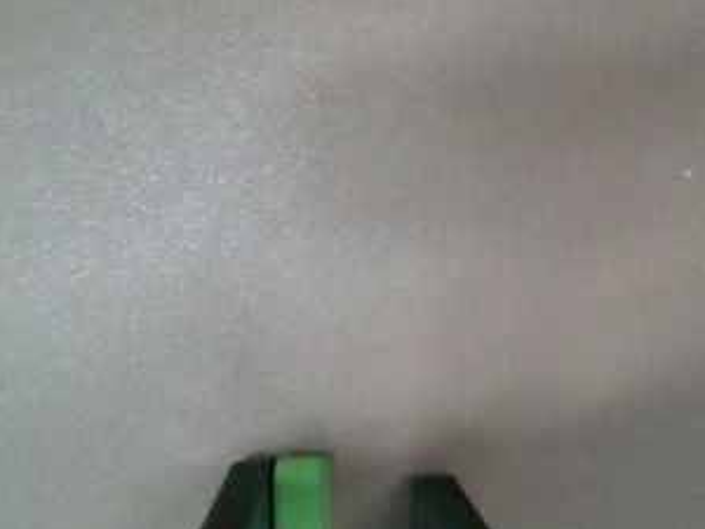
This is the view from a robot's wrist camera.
Operator: How far into the scene is the spot at (407, 346), counting from the camera?
A. 90 mm
B. 53 mm
C. 31 mm
D. 154 mm
Robot: D.
Operator: In this picture, how far from the camera is the spot at (595, 193)?
A. 216 mm
B. 145 mm
Robot: B.
Operator: How far off is the spot at (431, 471) from whoever took this picture?
A. 232 mm
B. 106 mm
C. 157 mm
D. 71 mm
Robot: C.
Operator: From this vantage point, how far off is the spot at (43, 189)?
A. 115 mm
B. 162 mm
Robot: B.
Operator: Guess how far the spot at (386, 367) is from the lens.
A. 155 mm
B. 273 mm
Robot: A.
Operator: How far from the camera would you say the spot at (386, 212) is?
A. 308 mm
B. 152 mm
C. 75 mm
Robot: B.
